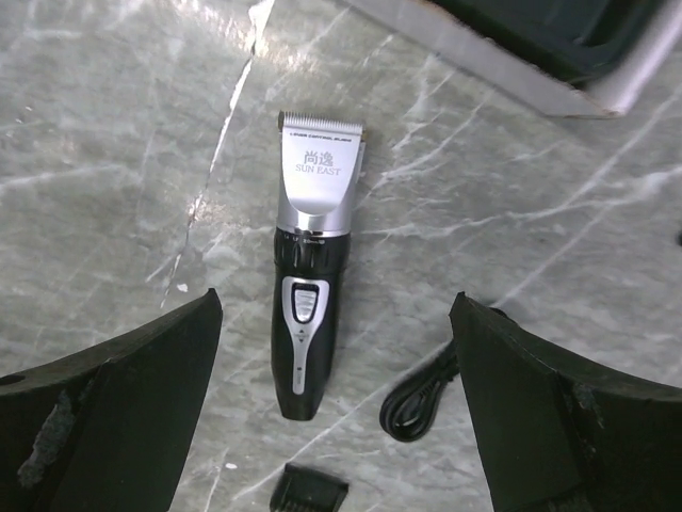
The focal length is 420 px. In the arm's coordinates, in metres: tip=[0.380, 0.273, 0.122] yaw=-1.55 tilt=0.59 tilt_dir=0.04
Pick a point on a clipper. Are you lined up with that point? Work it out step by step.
Clipper: at (323, 149)
Going straight down, the gripper lands at: (342, 252)
Gap right in the picture: about -0.009 m
Gap up in the picture: about 0.050 m
Picture right, in the arm's axes = (cos(yaw), sin(yaw)) = (cos(-1.55), sin(-1.55)) = (0.021, -1.000)
Picture up, in the arm's axes = (-sin(yaw), cos(yaw)) = (1.000, 0.021)
Move = gap right * picture right + gap up * picture up = -0.009 * (0.021, -1.000) + 0.050 * (1.000, 0.021) = (0.050, 0.010) m
Goal = tip + move = (0.380, 0.273) + (0.050, 0.010) = (0.430, 0.283) m
Distance to move = sqrt(0.050^2 + 0.010^2) = 0.051 m
Lined up (within 0.02 m)? 0.051 >= 0.02, so no
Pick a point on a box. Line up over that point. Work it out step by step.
Box: at (420, 20)
Going straight down, the gripper lands at: (342, 252)
Gap right in the picture: about 0.035 m
Gap up in the picture: about 0.106 m
Picture right, in the arm's axes = (cos(yaw), sin(yaw)) = (cos(-1.55), sin(-1.55)) = (0.021, -1.000)
Picture up, in the arm's axes = (-sin(yaw), cos(yaw)) = (1.000, 0.021)
Move = gap right * picture right + gap up * picture up = 0.035 * (0.021, -1.000) + 0.106 * (1.000, 0.021) = (0.107, -0.033) m
Goal = tip + move = (0.380, 0.273) + (0.107, -0.033) = (0.487, 0.240) m
Distance to move = sqrt(0.107^2 + (-0.033)^2) = 0.112 m
Lined up before the move (within 0.02 m)? 0.112 >= 0.02, so no
